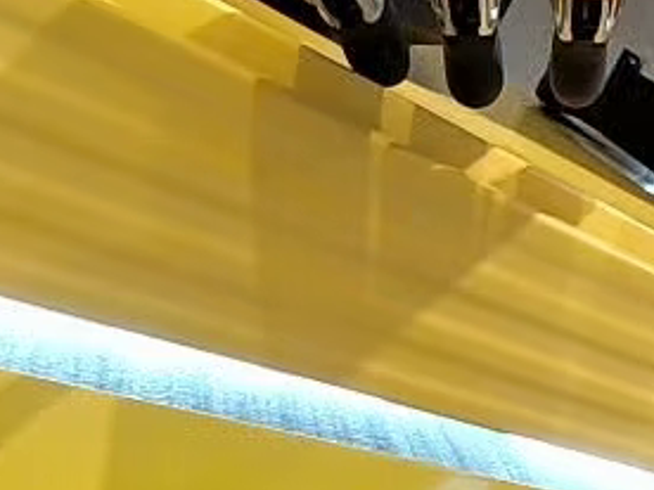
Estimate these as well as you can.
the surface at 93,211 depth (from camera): 0.091 metres
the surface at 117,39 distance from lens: 0.085 metres
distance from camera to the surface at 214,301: 0.097 metres
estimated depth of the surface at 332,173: 0.095 metres
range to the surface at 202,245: 0.095 metres
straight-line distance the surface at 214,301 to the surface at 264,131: 0.022 metres
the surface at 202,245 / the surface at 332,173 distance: 0.018 metres
